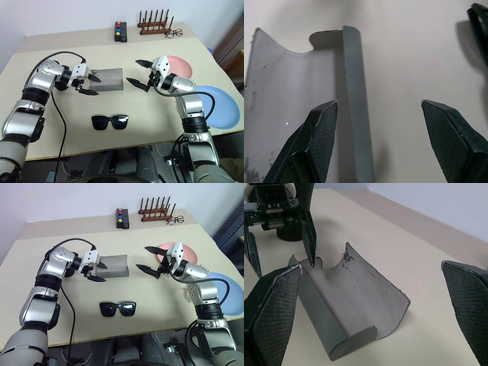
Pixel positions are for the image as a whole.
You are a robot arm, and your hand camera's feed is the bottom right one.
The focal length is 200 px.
Input: What would you say the width of the case seen at column 354, row 295 is (millimeters)?
Output: approx. 119 mm
Input: I want to know how far the case seen at column 354, row 295 is from the camera. Answer in millimeters.
Output: approx. 292 mm
